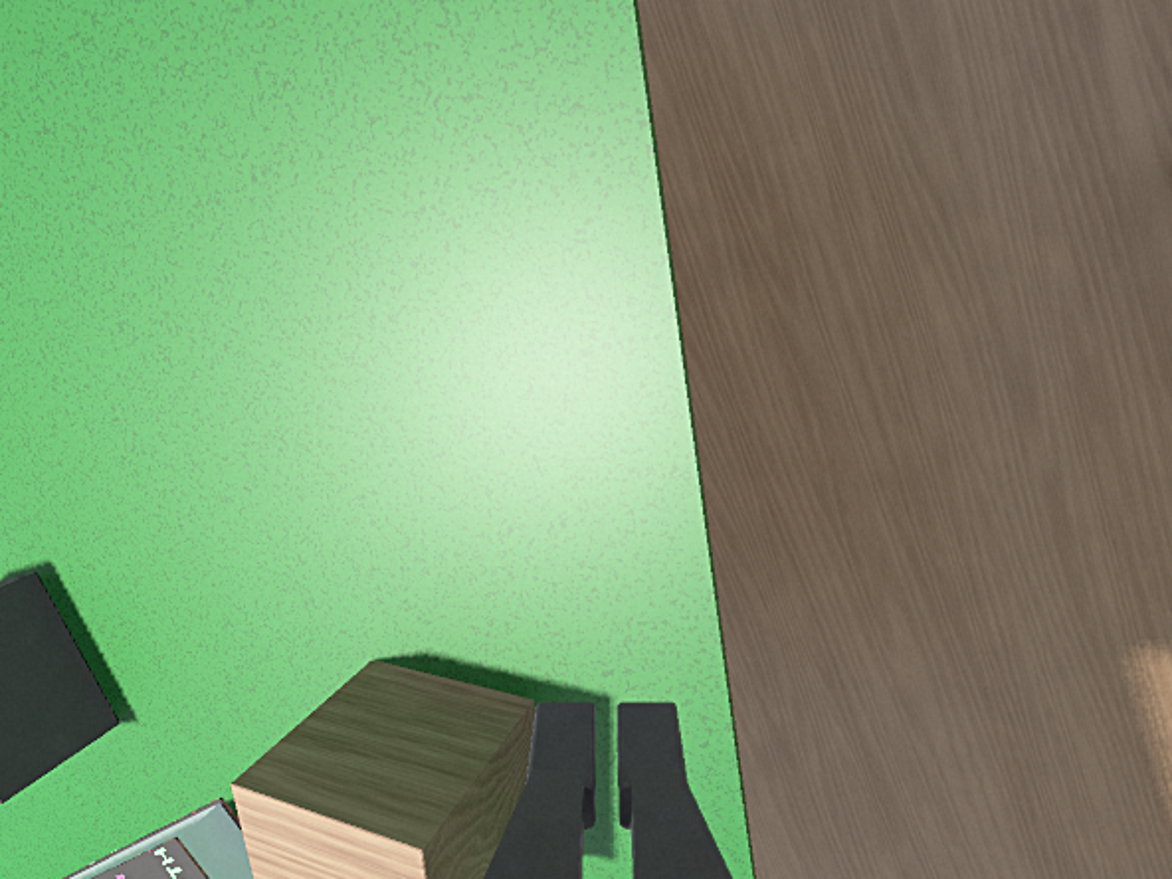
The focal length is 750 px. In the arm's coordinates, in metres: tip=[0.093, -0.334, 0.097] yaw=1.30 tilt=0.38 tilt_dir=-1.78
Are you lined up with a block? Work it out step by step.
Block: at (383, 810)
Spot straight below the gripper: (702, 554)
Gap right in the picture ≈ -0.062 m
Gap up in the picture ≈ -0.054 m
Picture right, in the arm's axes = (cos(yaw), sin(yaw)) = (cos(1.30), sin(1.30)) = (0.267, 0.964)
Picture up, in the arm's axes = (-sin(yaw), cos(yaw)) = (-0.964, 0.267)
Move = gap right * picture right + gap up * picture up = -0.062 * (0.267, 0.964) + (-0.054) * (-0.964, 0.267) = (0.036, -0.074) m
Target = tip + move = (0.093, -0.334) + (0.036, -0.074) = (0.129, -0.408) m
Length of the move = sqrt(0.036^2 + (-0.074)^2) = 0.082 m
Lined up (within 0.02 m)? 0.082 >= 0.02, so no
